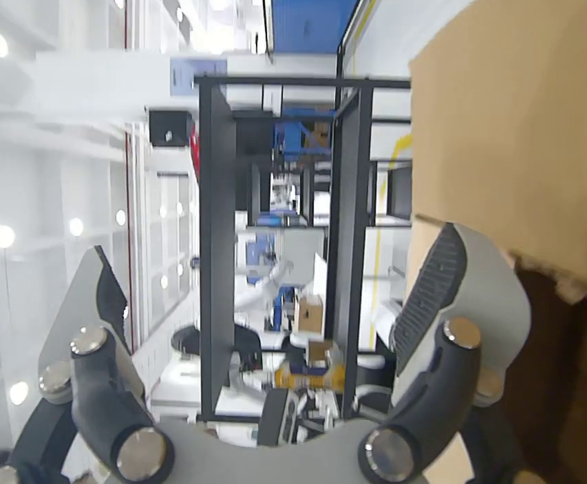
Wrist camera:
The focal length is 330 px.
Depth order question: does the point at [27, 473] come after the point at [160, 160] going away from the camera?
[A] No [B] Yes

[A] No

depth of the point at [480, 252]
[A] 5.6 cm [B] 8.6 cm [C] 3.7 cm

[B] 8.6 cm

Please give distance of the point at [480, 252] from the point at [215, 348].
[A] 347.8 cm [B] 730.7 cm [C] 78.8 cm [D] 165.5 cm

[C] 78.8 cm

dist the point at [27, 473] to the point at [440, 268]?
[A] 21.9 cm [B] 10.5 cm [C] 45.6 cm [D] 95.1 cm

[B] 10.5 cm

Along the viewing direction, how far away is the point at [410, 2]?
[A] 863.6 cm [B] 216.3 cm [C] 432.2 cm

[B] 216.3 cm

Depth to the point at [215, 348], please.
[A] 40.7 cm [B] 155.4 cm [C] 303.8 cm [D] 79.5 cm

[D] 79.5 cm

